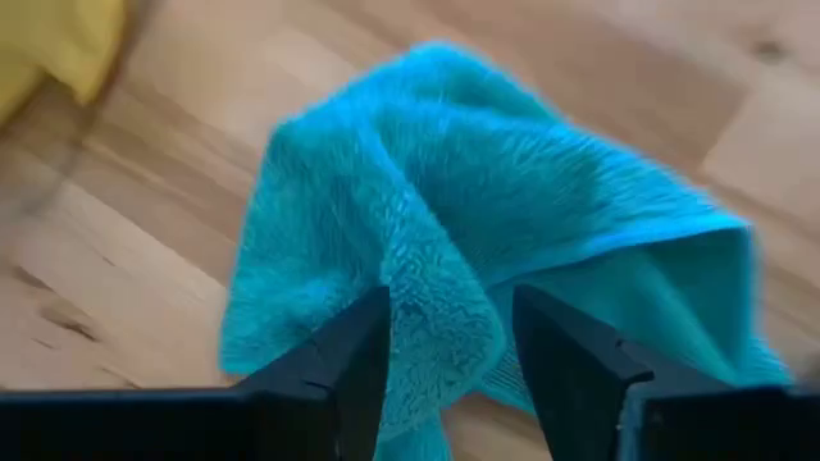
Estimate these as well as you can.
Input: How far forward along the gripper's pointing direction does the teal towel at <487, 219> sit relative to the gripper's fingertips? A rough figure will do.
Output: 2 centimeters
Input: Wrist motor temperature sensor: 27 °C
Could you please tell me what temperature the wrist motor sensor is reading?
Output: The wrist motor temperature sensor is reading 27 °C.
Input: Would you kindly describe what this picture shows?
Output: A crumpled teal cloth lies on a wooden surface beneath a pair of black gripper fingers, with part of something yellow in the top left corner.
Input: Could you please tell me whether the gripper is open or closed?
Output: It is open.
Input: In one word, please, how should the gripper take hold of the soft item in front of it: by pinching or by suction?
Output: Pinching
